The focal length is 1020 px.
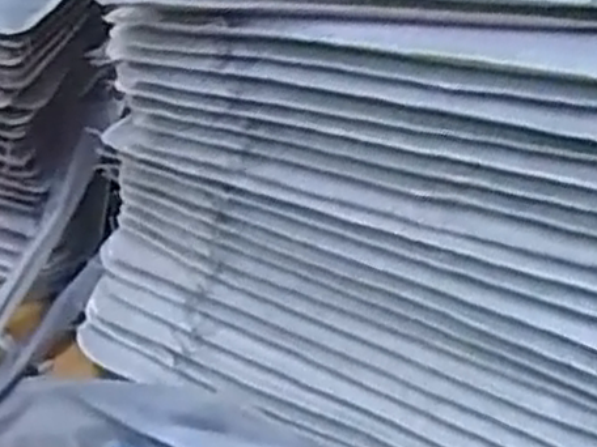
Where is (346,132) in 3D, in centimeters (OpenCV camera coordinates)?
(2.2, -4.4, 49.2)

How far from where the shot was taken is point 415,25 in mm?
455

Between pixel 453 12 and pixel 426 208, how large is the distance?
99mm

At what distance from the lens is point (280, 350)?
570 millimetres

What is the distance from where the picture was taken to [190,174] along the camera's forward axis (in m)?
0.55

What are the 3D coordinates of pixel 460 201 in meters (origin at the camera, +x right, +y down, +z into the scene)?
(0.074, -0.011, 0.490)

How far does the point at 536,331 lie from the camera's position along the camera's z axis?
501 millimetres

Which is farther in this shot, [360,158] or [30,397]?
[30,397]

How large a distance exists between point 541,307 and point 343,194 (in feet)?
0.34

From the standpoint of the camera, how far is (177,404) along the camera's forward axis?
561 millimetres

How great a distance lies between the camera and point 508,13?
0.45 meters

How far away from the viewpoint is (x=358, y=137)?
0.49 meters

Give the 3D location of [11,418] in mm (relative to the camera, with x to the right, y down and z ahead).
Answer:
(-156, 106, 555)

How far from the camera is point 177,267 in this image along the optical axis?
23.09 inches

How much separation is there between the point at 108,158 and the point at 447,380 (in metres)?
0.22

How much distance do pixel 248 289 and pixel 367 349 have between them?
2.85 inches

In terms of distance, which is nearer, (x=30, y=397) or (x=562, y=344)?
(x=562, y=344)

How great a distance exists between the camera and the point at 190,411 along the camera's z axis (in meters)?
0.56

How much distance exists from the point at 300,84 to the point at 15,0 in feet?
0.55

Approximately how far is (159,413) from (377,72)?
0.22 metres
